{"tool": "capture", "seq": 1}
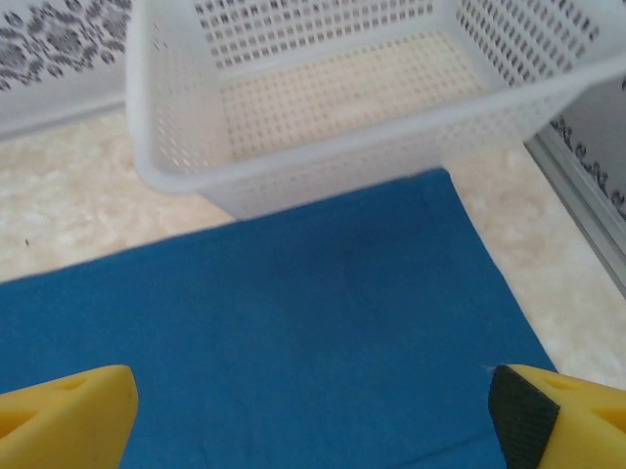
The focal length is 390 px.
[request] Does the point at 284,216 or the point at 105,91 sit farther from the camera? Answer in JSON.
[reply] {"value": "point at 105,91"}
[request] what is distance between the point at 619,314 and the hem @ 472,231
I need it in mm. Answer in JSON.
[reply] {"value_mm": 113}
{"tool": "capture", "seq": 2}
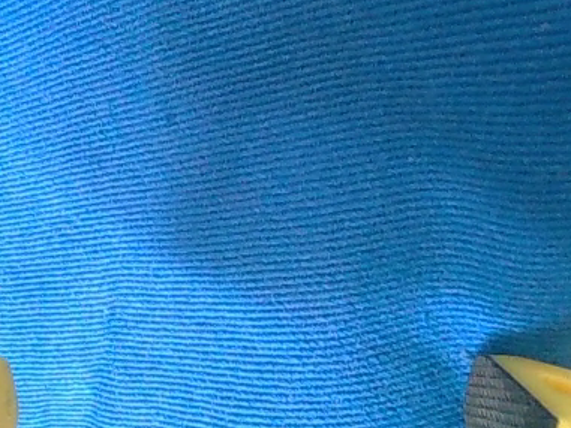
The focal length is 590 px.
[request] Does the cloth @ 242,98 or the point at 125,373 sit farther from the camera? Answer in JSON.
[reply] {"value": "point at 125,373"}
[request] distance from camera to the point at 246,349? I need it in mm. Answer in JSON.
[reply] {"value_mm": 110}
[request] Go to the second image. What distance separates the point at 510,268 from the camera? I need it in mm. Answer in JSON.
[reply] {"value_mm": 91}
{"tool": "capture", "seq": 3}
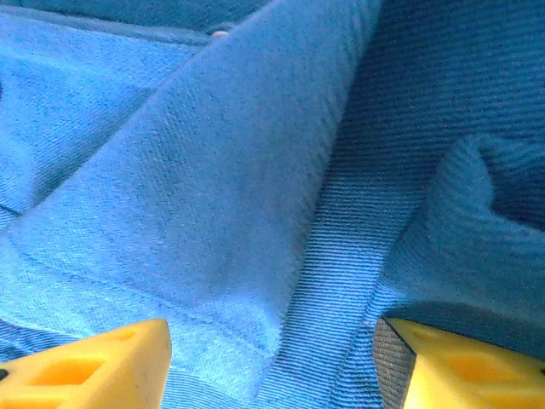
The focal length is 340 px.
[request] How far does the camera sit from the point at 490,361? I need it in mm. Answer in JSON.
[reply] {"value_mm": 68}
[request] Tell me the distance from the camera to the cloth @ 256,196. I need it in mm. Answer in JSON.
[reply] {"value_mm": 97}
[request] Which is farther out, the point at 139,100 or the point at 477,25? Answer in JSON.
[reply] {"value": "point at 139,100"}
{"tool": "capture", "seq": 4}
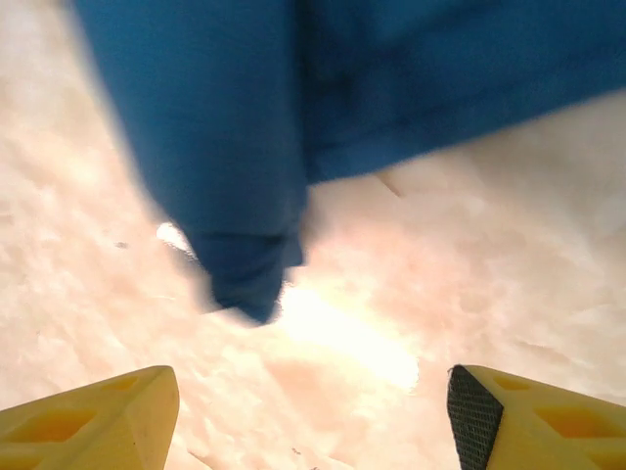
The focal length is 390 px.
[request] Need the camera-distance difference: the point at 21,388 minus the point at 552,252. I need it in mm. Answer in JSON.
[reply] {"value_mm": 77}
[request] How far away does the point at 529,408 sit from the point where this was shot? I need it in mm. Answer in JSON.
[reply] {"value_mm": 69}
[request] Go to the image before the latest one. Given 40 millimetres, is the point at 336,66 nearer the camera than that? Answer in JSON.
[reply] {"value": false}
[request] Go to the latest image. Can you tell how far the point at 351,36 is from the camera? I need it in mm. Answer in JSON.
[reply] {"value_mm": 136}
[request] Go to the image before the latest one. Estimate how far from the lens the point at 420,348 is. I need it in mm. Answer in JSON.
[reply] {"value_mm": 72}
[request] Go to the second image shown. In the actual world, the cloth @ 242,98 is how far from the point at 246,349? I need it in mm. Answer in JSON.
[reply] {"value_mm": 46}
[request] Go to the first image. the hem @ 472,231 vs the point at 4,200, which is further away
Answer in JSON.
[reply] {"value": "point at 4,200"}
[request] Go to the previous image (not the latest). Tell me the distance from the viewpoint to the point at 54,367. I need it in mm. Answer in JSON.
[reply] {"value_mm": 68}
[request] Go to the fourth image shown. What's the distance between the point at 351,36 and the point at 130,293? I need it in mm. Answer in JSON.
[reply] {"value_mm": 155}
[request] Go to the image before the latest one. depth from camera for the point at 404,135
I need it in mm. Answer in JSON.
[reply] {"value_mm": 78}
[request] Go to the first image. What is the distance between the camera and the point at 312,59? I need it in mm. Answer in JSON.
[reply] {"value_mm": 432}
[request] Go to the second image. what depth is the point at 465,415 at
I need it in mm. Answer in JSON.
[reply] {"value_mm": 102}
